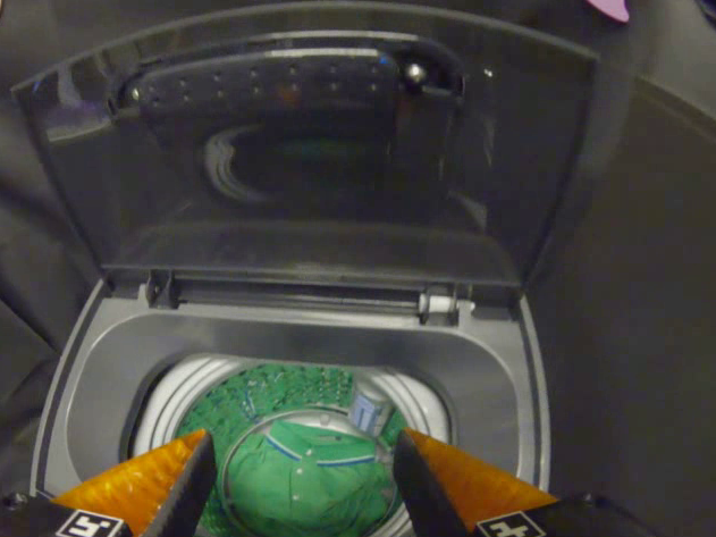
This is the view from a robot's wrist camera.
1. Could you check if the top-loading washing machine at column 85, row 382 is closer to the camera than 86 mm? Write 1 for yes and 0 for no.
0
2. what is distance of the drum at column 173, row 399 to the camera
Use mm. Reply in plain English.
The camera is 250 mm from the drum at column 173, row 399.
3. The point at column 578, row 367 is how far from the camera, in mm? Reply in plain English.
Somewhere near 218 mm.
4. How far from the camera would you say the point at column 454, row 357 is, in mm? Reply in plain English.
Somewhere near 251 mm.
5. Do you think the point at column 414, row 311 or the point at column 322, row 133 is closer to the camera? Reply in plain English.
The point at column 322, row 133 is closer.
6. Let me check the distance from the top-loading washing machine at column 85, row 382 to the drum at column 173, row 399. Use mm. Reply in plain English.
That's roughly 75 mm.
7. Which is the more faraway one, the point at column 403, row 300 or the point at column 616, row 362? Reply in plain English.
The point at column 403, row 300 is further away.
8. The point at column 56, row 324 is how far from the camera, in mm? Reply in plain English.
Somewhere near 730 mm.
